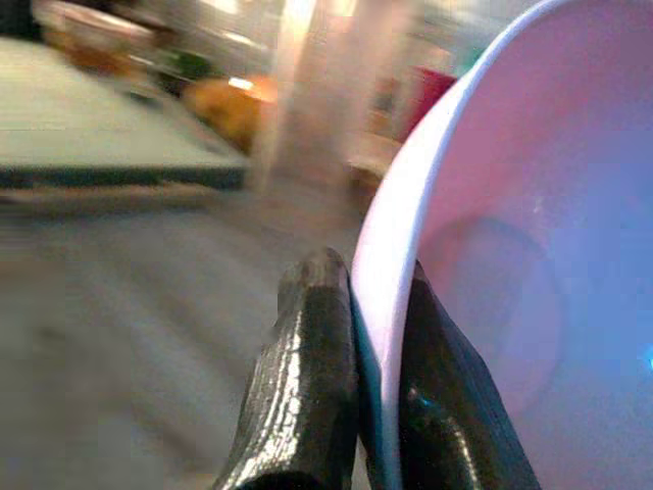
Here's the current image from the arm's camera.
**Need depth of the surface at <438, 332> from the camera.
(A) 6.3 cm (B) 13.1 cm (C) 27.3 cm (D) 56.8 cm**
A

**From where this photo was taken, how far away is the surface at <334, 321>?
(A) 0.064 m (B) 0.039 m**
A

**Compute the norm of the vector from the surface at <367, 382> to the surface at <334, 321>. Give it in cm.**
1.1 cm

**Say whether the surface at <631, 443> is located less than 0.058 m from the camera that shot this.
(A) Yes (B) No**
B

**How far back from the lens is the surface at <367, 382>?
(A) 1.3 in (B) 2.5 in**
B

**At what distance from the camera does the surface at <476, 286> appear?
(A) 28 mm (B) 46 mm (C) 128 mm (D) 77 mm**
C

